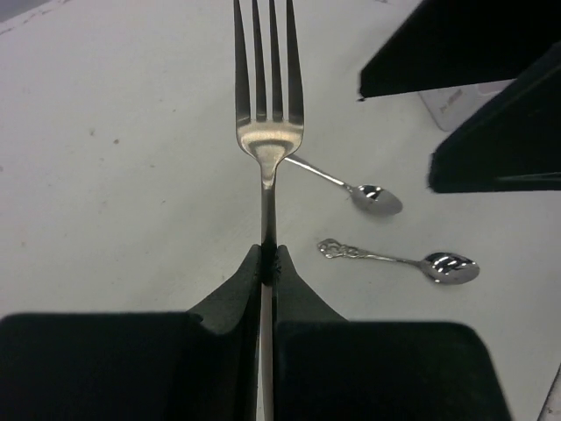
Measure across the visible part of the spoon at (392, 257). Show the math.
Real size ≈ 16.4 cm
Endpoints: (320, 243), (477, 274)
Size in the image = √((477 − 320)² + (274 − 243)²) = 160 px
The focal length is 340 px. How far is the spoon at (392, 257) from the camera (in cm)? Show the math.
Distance from the camera = focal length × real size ÷ size in the image = 340 × 16.4 ÷ 160 = 34.8 cm
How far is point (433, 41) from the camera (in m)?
0.149
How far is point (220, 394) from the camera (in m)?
0.056
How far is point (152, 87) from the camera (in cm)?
38.6
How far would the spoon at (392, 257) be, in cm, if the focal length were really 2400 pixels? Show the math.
Distance from the camera = focal length × real size ÷ size in the image = 2400 × 16.4 ÷ 160 = 246.0 cm
